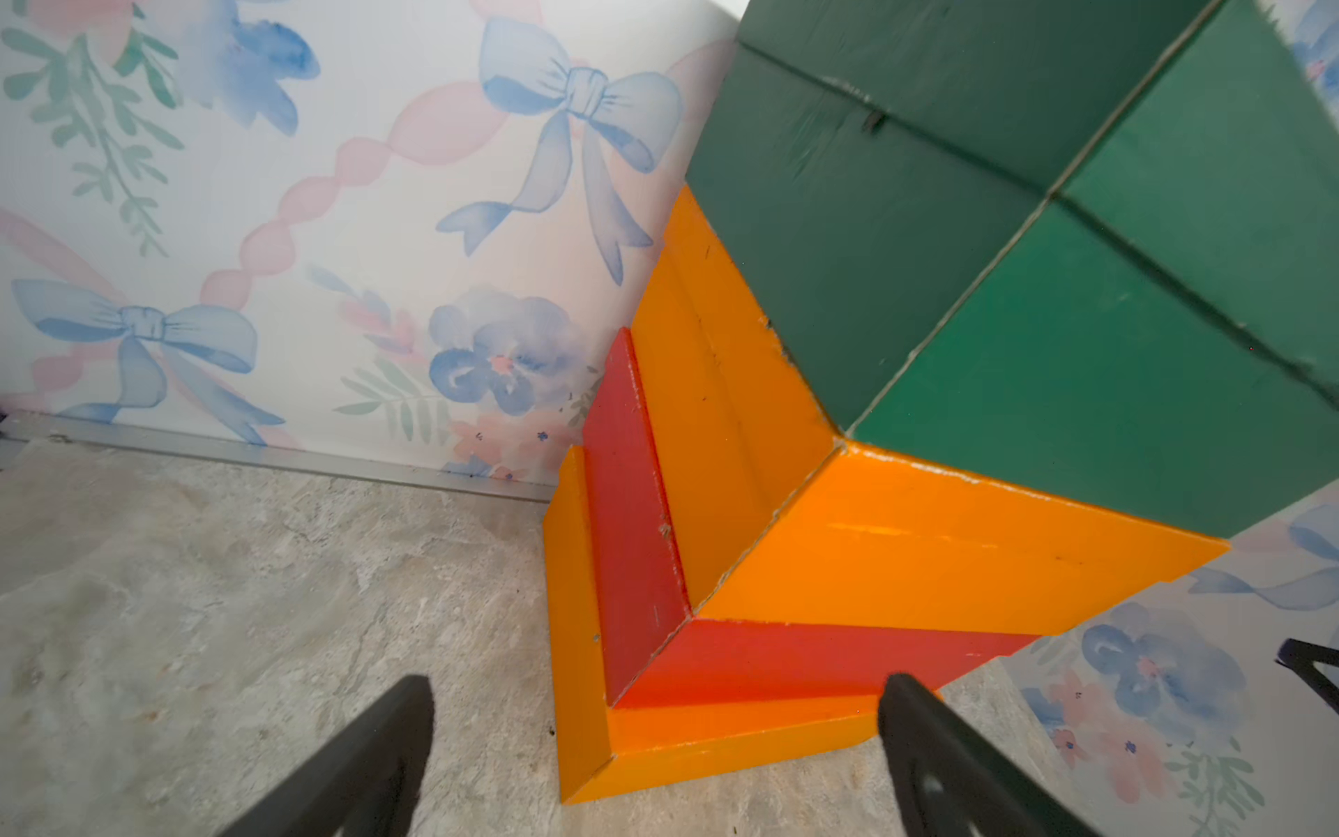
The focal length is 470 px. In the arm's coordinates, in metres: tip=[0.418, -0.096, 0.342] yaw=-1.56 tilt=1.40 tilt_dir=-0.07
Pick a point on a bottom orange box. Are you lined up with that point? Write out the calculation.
Bottom orange box: pixel (625, 751)
Spot straight below the gripper: below the image
Gap right in the image ≈ 0.070 m
Gap up in the image ≈ 0.068 m
Image right, in the arm's axes = (cos(yaw), sin(yaw)) = (cos(-1.56), sin(-1.56)) = (0.011, -1.000)
Image up, in the arm's axes = (-sin(yaw), cos(yaw)) = (1.000, 0.011)
Move = gap right · image right + gap up · image up = 0.070 · (0.011, -1.000) + 0.068 · (1.000, 0.011) = (0.069, -0.069) m
New position = tip + move = (0.418, -0.096) + (0.069, -0.069) = (0.487, -0.165) m
Length of the move = √(0.069² + (-0.069)²) = 0.098 m
Lined up (within 0.02 m)? 0.098 ≥ 0.02, so no
